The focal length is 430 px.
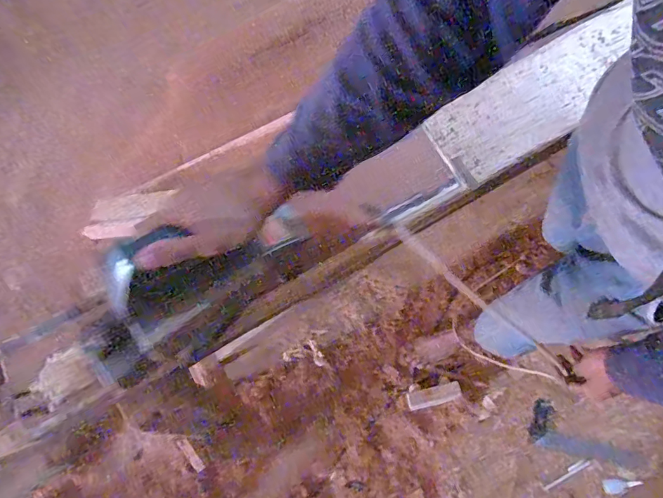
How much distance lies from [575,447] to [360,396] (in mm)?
657

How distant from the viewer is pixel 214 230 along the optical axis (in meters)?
0.422

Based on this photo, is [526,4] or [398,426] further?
[398,426]

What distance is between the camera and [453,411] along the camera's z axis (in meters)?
1.283

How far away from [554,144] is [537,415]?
3.155 ft

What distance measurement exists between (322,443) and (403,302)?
0.488 metres

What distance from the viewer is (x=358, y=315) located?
53.21 inches

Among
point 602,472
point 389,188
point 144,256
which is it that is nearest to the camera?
point 144,256

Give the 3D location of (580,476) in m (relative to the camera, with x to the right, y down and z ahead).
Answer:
(0.728, 0.663, 1.195)

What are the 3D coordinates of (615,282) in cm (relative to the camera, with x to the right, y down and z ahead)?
(37.5, 4.5, 53.6)

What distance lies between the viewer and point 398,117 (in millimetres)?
394

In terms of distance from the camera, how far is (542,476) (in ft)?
4.027

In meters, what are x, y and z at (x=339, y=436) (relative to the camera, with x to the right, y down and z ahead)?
(0.026, 0.562, 1.294)

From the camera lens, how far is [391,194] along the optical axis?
1.847ft

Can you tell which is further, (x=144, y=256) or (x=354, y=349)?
(x=354, y=349)

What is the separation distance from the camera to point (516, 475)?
4.078ft

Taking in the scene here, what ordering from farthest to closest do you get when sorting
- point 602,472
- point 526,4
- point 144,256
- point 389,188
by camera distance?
1. point 602,472
2. point 389,188
3. point 144,256
4. point 526,4

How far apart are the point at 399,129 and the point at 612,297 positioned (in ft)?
1.246

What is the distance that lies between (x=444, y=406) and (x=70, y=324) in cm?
105.3

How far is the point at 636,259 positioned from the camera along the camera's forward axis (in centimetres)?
47.9

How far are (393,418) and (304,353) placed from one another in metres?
0.335

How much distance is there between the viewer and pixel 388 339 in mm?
1348

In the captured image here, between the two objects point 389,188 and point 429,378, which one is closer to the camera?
point 389,188
